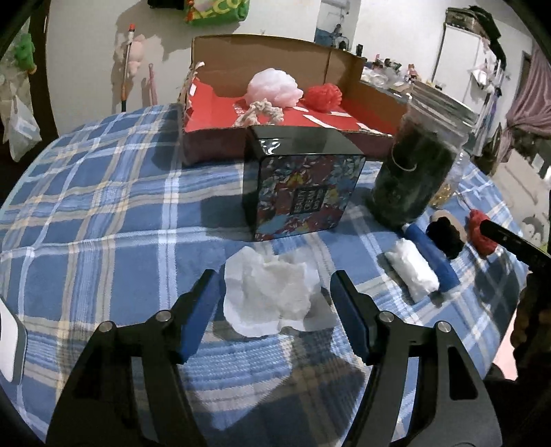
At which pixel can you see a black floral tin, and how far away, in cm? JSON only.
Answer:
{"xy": [303, 192], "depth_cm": 12.4}

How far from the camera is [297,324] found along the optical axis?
10.6cm

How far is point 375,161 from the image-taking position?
9.82 inches

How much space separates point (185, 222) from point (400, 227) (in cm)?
17.9

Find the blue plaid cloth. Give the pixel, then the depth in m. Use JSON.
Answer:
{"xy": [103, 206], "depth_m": 0.145}

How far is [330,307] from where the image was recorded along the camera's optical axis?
11.5 centimetres

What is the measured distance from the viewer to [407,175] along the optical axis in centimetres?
13.7

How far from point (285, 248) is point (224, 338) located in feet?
0.235

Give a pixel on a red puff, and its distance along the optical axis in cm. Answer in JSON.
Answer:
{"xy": [323, 96], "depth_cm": 35.0}

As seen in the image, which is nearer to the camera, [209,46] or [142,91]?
[209,46]

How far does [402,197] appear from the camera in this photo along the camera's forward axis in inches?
5.88

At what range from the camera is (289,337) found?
0.334ft

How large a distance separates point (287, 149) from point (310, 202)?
39mm

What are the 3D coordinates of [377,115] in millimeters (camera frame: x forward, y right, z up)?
(354, 209, 208)

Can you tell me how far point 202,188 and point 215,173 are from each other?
0.024m

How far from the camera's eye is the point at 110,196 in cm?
15.3

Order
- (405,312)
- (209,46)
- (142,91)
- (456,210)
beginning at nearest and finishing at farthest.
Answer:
1. (405,312)
2. (456,210)
3. (209,46)
4. (142,91)

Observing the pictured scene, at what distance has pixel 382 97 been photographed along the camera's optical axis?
329 mm

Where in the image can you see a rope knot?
(261, 109)

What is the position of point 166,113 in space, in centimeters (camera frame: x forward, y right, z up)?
(29.7, -18.4, 18.1)

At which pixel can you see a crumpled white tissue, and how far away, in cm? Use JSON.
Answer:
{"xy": [269, 295], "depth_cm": 11.0}

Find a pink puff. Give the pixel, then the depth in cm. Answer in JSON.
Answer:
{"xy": [273, 87], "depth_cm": 29.2}

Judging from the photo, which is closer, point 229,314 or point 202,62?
point 229,314
